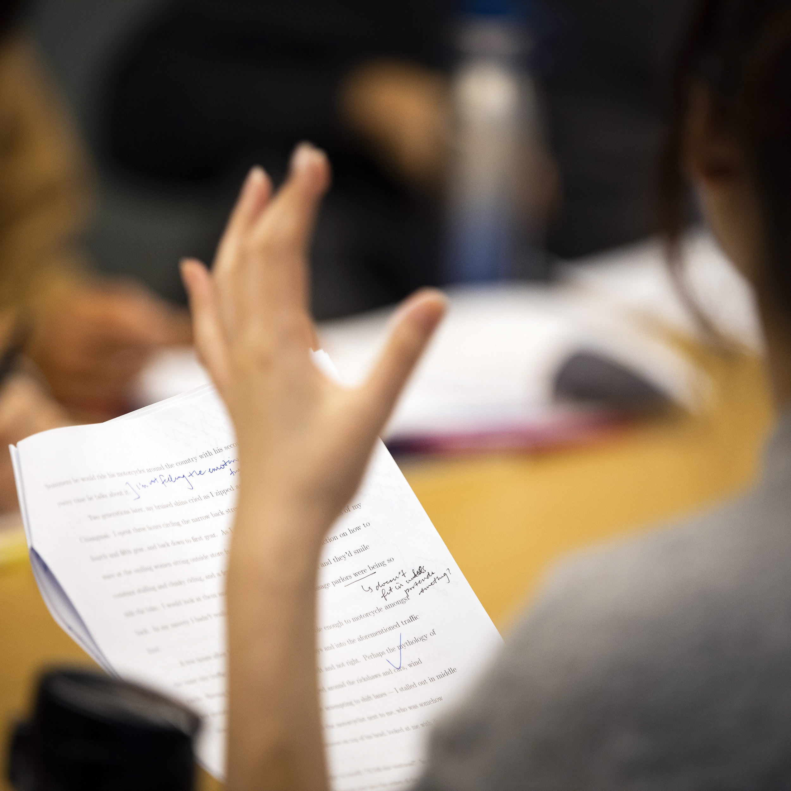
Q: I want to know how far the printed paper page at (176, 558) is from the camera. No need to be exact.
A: 22 inches
